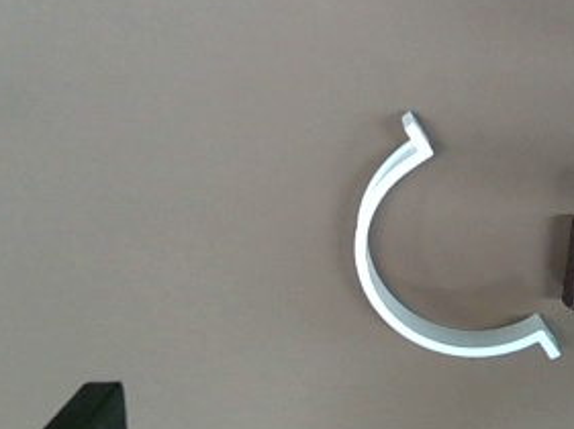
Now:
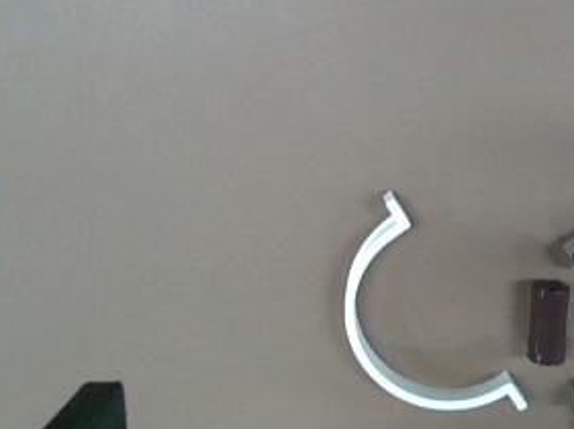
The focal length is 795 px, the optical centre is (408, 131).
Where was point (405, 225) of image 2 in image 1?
[426, 153]
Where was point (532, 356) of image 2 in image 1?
[567, 300]
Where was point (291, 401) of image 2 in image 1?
[294, 342]
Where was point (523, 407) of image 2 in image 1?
[556, 355]
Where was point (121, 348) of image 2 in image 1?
[101, 283]
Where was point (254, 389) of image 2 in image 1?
[252, 329]
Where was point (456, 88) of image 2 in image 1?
out of view
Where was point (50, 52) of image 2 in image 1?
out of view
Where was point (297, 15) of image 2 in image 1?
out of view
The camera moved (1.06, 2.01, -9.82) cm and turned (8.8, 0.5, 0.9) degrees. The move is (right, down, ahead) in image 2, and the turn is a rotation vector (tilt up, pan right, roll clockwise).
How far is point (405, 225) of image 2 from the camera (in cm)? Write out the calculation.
In image 1: (426, 153)
Lens distortion: small
Corrected for the turn = (426, 153) rotated by (-8.8, -0.5, -0.9) degrees = (421, 276)
Parallax in y = 276 - 225 = 51 px
Pixels from centre = 276 - 131 = 145 px
Depth = (focal length × move down - pixels from centre × move ahead) / parallax = (795 × 2.01 - 145 × (-9.82)) / 51 = (1597.95 - (-1423.9)) / 51 = 3021.85 / 51 = 59.3 cm
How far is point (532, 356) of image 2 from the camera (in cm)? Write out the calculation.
In image 1: (567, 300)
Lens distortion: small
Corrected for the turn = (567, 300) rotated by (-8.8, -0.5, -0.9) degrees = (571, 430)
Parallax in y = 430 - 356 = 74 px
Pixels from centre = 430 - 131 = 299 px
Depth = (focal length × move down - pixels from centre × move ahead) / parallax = (795 × 2.01 - 299 × (-9.82)) / 74 = (1597.95 - (-2936.18)) / 74 = 4534.13 / 74 = 61.3 cm
